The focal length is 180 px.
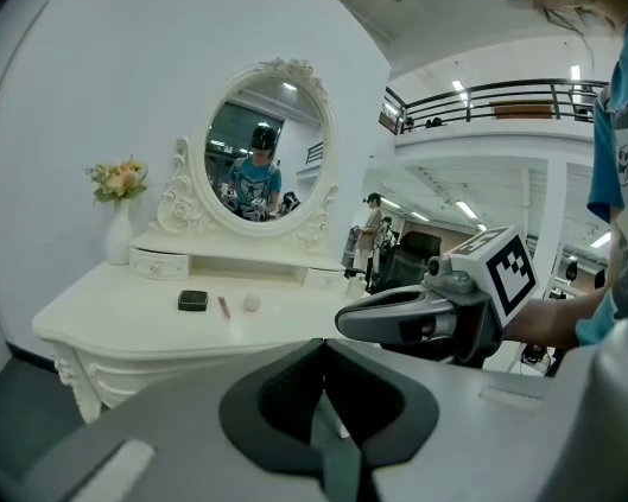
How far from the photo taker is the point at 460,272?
138mm

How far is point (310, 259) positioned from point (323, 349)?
0.61 metres

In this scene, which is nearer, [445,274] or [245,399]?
[245,399]

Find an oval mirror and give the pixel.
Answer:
(262, 151)

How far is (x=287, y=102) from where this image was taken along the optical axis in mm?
587

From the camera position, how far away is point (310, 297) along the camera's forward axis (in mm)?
589

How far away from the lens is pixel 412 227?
15.438 feet

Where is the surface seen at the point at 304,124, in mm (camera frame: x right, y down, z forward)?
(-42, -518, 645)

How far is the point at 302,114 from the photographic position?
628 millimetres

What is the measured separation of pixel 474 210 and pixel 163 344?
16.799 feet

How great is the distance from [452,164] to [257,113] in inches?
116.90

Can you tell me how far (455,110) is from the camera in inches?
74.49

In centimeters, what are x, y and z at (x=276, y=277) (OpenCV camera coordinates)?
(-14.9, 10.2, 69.0)

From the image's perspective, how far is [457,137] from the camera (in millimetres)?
1807

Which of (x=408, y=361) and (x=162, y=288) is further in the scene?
(x=162, y=288)

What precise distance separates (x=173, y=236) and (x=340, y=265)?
2.053 feet

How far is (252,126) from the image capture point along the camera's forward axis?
0.57m

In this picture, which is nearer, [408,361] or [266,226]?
[408,361]
